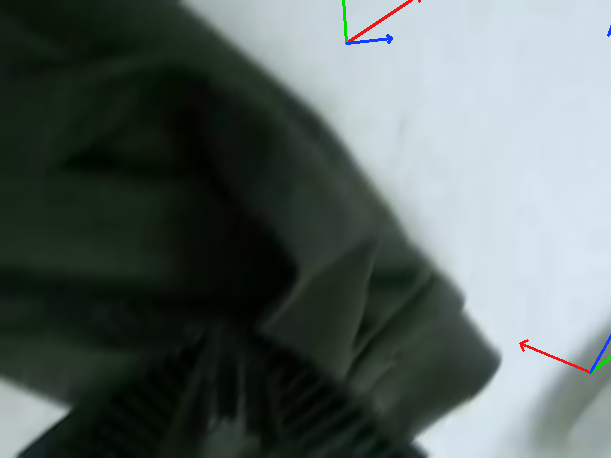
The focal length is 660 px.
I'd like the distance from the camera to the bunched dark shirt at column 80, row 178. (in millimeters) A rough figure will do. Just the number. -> 158
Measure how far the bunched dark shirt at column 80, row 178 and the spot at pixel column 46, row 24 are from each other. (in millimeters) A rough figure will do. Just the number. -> 36
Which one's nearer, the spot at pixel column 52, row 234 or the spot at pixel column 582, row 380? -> spot at pixel column 52, row 234
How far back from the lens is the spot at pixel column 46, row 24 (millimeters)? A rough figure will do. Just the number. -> 150
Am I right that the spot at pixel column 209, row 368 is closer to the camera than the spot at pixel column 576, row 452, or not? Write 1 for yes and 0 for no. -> 1
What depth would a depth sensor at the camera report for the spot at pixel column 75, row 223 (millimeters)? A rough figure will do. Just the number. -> 159
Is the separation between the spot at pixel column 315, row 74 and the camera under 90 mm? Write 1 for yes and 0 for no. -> 0
